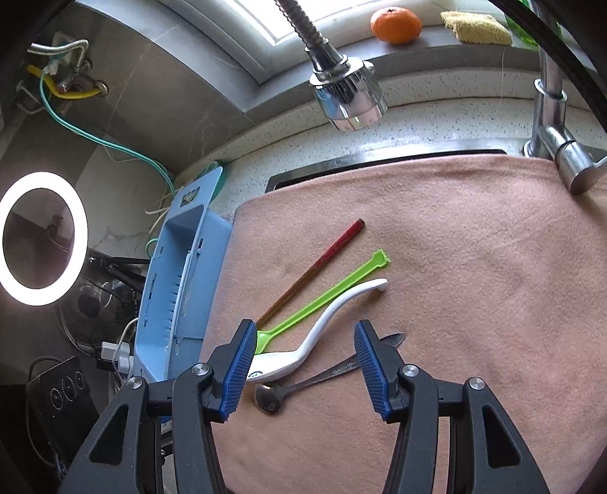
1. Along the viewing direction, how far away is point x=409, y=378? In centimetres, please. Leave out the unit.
7.0
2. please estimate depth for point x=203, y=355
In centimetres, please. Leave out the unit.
27.1
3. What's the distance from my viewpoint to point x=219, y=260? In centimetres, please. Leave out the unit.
31.8
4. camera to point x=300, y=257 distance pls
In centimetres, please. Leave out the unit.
23.4
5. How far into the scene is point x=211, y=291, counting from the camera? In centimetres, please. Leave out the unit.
30.5
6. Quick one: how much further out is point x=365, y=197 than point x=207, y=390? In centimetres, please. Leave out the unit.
14.5
